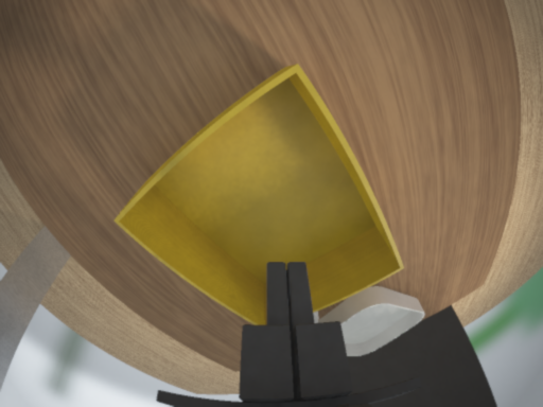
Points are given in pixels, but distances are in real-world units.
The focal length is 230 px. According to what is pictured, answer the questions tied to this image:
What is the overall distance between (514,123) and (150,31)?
1.589 ft

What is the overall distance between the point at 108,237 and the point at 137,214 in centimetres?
14.8

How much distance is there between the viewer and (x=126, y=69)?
0.167 meters

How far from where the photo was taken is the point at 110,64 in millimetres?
161

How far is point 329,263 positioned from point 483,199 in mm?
285

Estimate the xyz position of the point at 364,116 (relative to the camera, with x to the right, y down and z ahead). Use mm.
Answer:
(92, -86, 204)

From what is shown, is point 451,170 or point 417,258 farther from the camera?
point 417,258

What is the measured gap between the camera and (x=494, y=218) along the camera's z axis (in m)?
0.291

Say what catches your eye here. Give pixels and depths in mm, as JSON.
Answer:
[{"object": "tray", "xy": [374, 319], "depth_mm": 418}, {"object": "bin", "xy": [265, 202], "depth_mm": 251}]

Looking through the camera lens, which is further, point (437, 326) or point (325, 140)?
point (437, 326)

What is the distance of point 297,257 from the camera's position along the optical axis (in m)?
0.298

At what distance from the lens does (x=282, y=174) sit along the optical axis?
23.3 cm

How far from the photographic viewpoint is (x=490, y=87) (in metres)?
0.172

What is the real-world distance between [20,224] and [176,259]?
8.601 feet

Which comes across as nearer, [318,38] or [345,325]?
[318,38]

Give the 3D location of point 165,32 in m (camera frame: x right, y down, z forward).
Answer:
(-0.095, -0.155, 0.153)

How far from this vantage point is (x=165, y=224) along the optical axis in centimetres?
22.0

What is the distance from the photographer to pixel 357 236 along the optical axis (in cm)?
28.1
